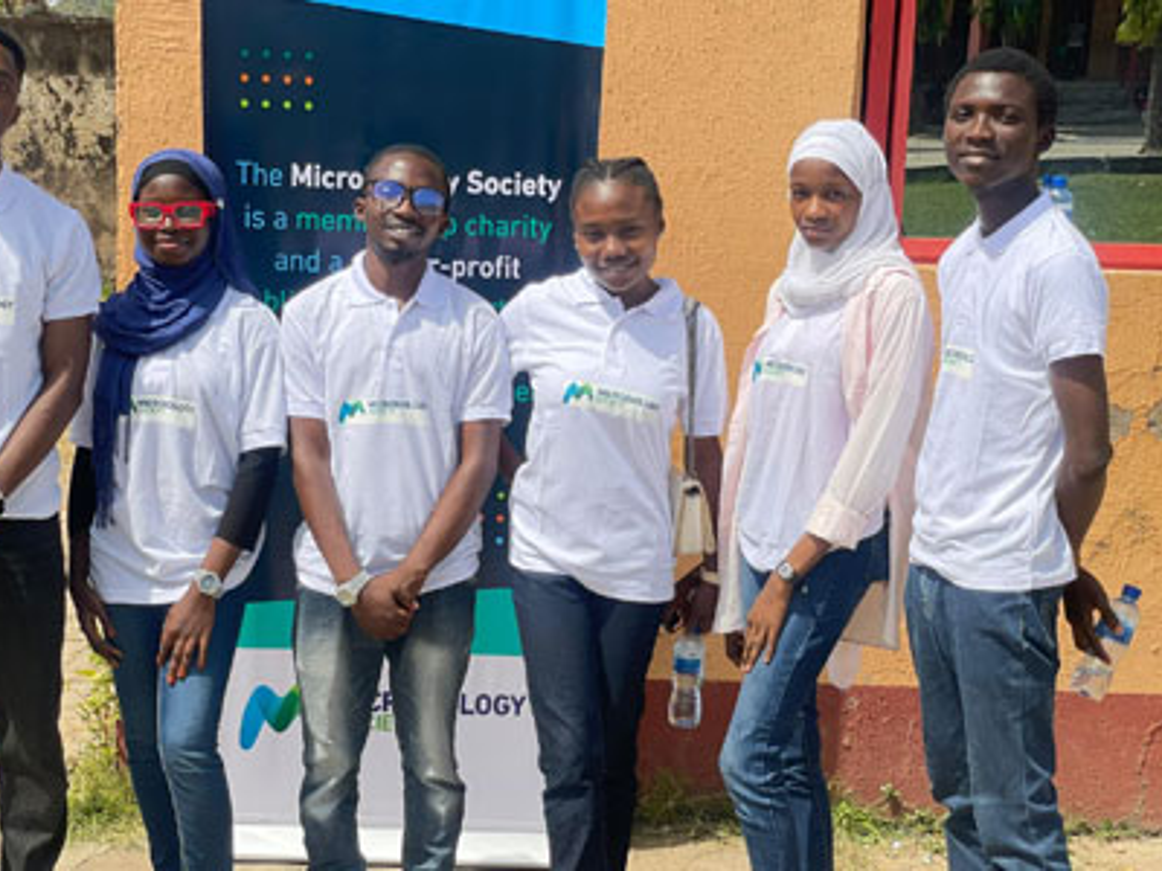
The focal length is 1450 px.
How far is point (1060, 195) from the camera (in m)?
4.23
